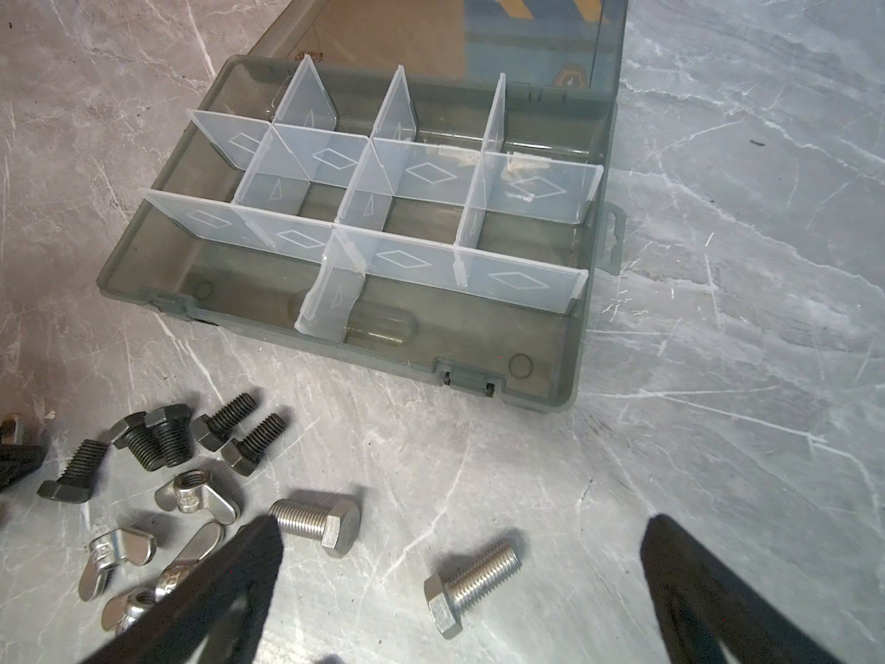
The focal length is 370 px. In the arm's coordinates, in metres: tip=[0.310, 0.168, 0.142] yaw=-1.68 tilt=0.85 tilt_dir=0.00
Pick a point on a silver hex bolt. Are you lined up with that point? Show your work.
Silver hex bolt: at (473, 587)
Spot straight below the gripper: (484, 502)
Offset right in the image: about -0.005 m
Offset up in the image: about -0.036 m
Image right, in the arm's axes = (cos(yaw), sin(yaw)) = (cos(-1.68), sin(-1.68)) = (-0.109, -0.994)
Image up, in the arm's axes = (-sin(yaw), cos(yaw)) = (0.994, -0.109)
Move = offset right * image right + offset up * image up = -0.005 * (-0.109, -0.994) + (-0.036) * (0.994, -0.109) = (-0.035, 0.009) m
Goal = tip + move = (0.310, 0.168) + (-0.035, 0.009) = (0.275, 0.177) m
Length of the move = sqrt((-0.035)^2 + 0.009^2) = 0.036 m
Lined up (within 0.02 m)? 0.036 >= 0.02, so no
